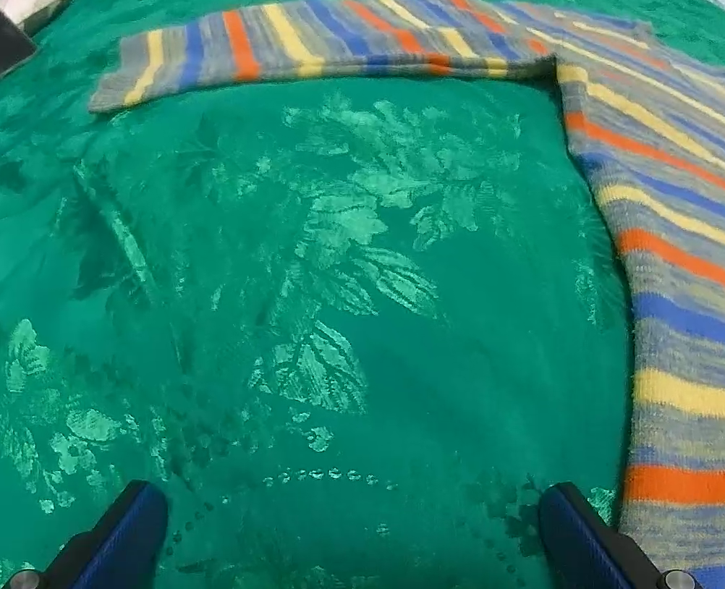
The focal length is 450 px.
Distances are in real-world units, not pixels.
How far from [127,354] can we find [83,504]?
0.044 meters

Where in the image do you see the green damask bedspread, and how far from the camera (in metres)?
(286, 284), 0.127 metres

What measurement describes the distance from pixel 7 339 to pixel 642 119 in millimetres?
302

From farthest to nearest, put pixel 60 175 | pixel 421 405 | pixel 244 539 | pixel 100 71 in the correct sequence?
pixel 100 71
pixel 60 175
pixel 421 405
pixel 244 539

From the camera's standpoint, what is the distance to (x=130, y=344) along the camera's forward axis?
114 mm

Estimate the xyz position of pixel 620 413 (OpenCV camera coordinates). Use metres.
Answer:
(0.073, 0.031, 0.108)

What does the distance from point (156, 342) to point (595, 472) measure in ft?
0.406

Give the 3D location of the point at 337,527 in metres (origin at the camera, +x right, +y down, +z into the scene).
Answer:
(-0.005, 0.052, 0.090)

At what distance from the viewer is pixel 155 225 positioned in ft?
0.458

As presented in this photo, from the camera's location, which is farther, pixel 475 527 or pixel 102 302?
pixel 102 302

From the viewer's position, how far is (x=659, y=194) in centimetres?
15.8

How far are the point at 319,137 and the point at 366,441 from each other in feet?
0.384

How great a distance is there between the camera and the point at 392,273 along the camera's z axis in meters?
0.130

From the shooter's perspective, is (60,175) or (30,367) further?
(60,175)

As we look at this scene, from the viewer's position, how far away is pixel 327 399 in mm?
108

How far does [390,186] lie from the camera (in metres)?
0.152

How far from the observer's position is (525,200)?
153 mm

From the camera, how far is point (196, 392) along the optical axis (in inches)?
4.22
